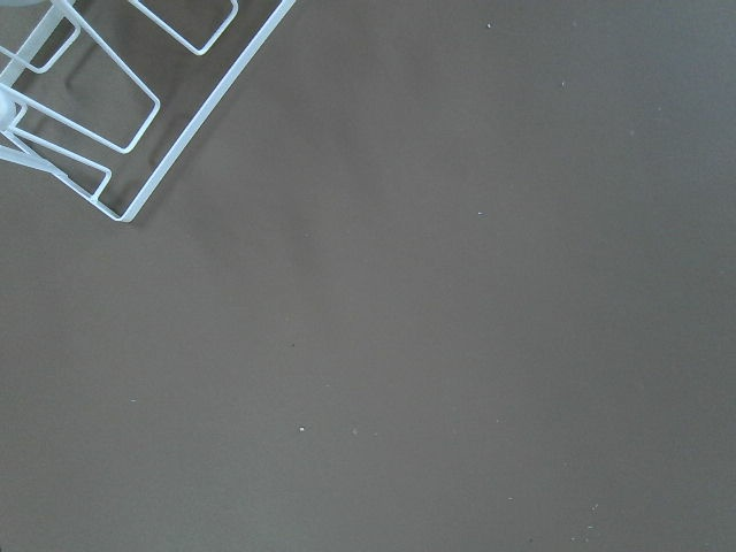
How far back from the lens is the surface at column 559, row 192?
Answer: About 37.9 centimetres.
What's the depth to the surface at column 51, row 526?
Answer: That's 39.0 centimetres.
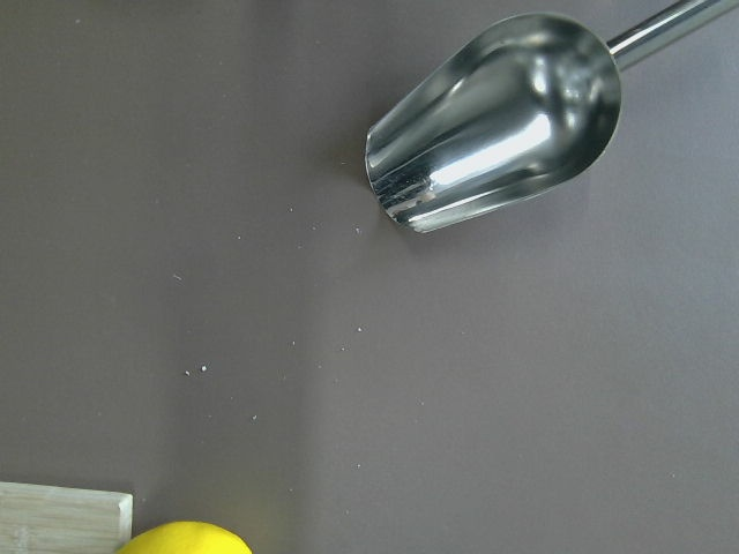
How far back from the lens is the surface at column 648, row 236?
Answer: About 33.7 centimetres.
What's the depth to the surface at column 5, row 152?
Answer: That's 34.4 centimetres.
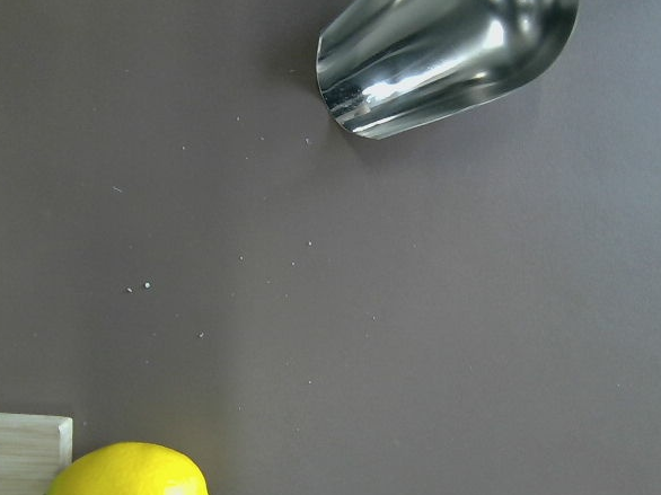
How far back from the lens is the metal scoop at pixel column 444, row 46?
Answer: About 30.3 centimetres.
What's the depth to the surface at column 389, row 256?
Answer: That's 33.0 centimetres.
